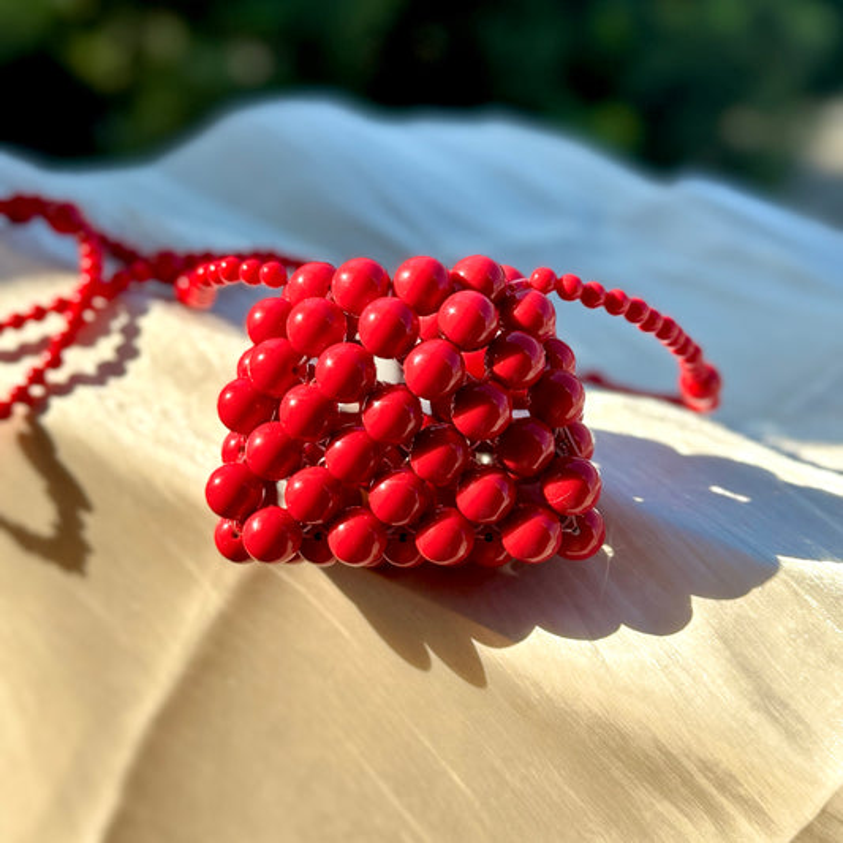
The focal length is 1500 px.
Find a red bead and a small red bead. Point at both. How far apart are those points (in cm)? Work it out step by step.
Red bead: pixel (532, 533), depth: about 29.6 cm
Small red bead: pixel (438, 454), depth: about 29.3 cm
Offset in the image plane: about 2.4 cm
Depth offset = 29.6 - 29.3 = 0.3 cm
Distance = sqrt(offset in the image plane^2 + depth offset^2) = sqrt(2.4^2 + 0.3^2) = 2.4 cm
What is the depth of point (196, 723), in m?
0.364
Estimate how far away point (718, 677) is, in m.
0.302
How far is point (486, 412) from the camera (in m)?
0.290
